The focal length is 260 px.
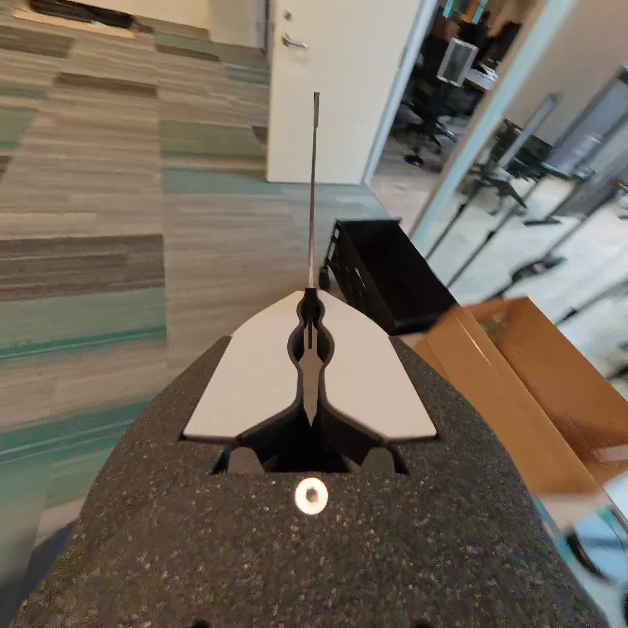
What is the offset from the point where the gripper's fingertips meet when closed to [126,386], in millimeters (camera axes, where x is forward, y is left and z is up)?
(987, 802, -322)

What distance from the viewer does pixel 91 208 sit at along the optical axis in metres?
1.711

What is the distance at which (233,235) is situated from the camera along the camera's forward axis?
182.7 cm

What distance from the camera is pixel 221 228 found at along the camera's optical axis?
6.072 feet

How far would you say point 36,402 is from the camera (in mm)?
1032

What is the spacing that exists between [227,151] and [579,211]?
8.635ft

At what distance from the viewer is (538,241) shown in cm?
259.8

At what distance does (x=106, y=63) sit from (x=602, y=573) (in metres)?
5.447

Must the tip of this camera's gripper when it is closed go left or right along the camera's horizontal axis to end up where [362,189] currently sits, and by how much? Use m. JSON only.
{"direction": "right", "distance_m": 0.473}

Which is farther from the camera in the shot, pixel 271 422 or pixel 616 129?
pixel 616 129

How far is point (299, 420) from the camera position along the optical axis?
0.077 metres

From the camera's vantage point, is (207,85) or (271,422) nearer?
(271,422)

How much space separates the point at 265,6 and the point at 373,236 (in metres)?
6.201

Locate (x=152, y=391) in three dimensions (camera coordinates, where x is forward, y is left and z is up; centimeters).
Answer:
(113.7, 69.5, -33.5)

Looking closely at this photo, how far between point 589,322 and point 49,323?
3.415 meters

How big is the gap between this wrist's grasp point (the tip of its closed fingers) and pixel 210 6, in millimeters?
6791

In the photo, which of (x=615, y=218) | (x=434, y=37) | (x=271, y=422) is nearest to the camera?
(x=271, y=422)

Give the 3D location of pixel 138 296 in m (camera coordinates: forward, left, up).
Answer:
(1.398, 0.933, 0.091)

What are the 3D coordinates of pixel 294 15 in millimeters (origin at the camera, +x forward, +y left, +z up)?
(1537, 114, 1739)

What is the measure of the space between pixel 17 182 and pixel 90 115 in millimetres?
1167

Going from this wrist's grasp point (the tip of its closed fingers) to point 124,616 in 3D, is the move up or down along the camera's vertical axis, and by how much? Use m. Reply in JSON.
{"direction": "down", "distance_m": 0.053}

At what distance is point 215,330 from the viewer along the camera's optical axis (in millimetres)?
1371

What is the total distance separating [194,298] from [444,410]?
1561 mm

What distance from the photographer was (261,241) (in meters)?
1.849

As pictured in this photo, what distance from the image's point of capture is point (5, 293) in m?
1.265

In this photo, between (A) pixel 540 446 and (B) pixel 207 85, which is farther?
(B) pixel 207 85

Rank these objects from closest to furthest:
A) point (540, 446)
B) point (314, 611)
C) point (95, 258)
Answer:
point (314, 611), point (540, 446), point (95, 258)
